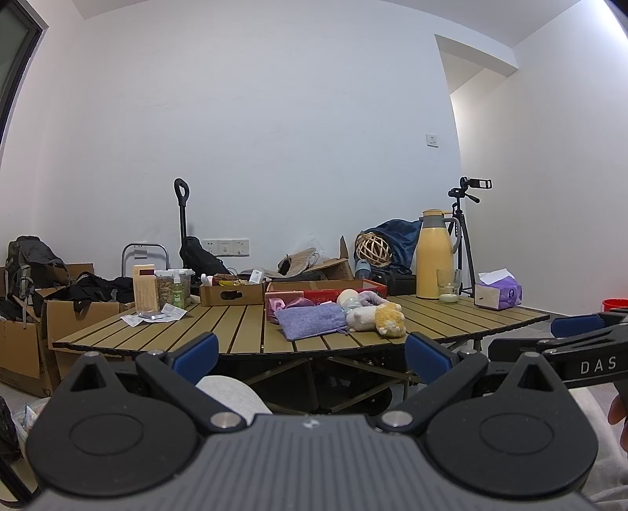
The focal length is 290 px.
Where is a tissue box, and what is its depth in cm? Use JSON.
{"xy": [500, 295], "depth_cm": 68.3}
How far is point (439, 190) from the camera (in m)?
1.726
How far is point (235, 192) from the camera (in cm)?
154.6
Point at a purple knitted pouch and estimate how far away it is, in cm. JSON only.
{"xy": [325, 318], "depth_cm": 61.1}
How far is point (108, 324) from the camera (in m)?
0.618
